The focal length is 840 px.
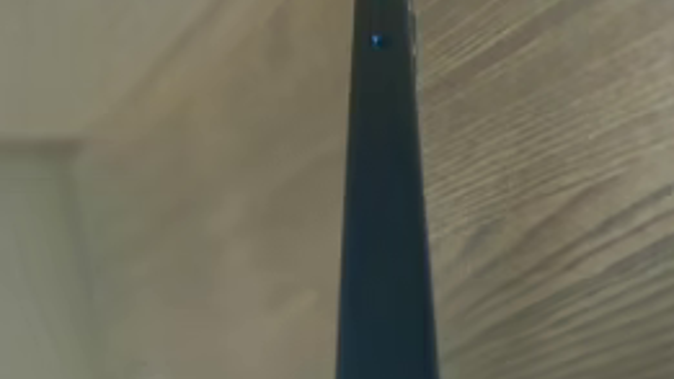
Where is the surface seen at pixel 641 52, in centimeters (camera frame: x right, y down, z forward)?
(14.1, -6.3, 38.0)

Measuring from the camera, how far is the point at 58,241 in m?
1.019

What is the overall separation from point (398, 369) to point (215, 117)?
2.194 ft

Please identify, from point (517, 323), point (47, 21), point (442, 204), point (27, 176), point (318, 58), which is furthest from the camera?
point (27, 176)

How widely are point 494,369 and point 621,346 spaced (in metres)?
0.092

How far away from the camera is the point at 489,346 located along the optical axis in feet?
1.550

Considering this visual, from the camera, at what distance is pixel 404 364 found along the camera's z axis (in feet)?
0.255

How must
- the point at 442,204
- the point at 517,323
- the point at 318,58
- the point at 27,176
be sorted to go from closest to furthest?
the point at 517,323
the point at 442,204
the point at 318,58
the point at 27,176

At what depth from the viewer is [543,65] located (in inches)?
16.92

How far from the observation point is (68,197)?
1.036 m

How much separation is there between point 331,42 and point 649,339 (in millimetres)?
305

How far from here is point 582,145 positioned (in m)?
0.411

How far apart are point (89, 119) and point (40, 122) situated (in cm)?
4.9

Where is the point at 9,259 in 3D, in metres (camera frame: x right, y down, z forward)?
(-0.368, 0.081, 0.984)

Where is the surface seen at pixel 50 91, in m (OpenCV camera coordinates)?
(-0.274, -0.093, 0.848)

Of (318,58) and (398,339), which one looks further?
(318,58)

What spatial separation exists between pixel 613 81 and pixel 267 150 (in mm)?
329

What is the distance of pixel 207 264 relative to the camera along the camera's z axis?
0.767 m

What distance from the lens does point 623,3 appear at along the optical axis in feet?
1.270

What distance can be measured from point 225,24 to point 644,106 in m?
0.413

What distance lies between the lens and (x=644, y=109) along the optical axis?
38.0cm

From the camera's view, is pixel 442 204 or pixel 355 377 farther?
pixel 442 204
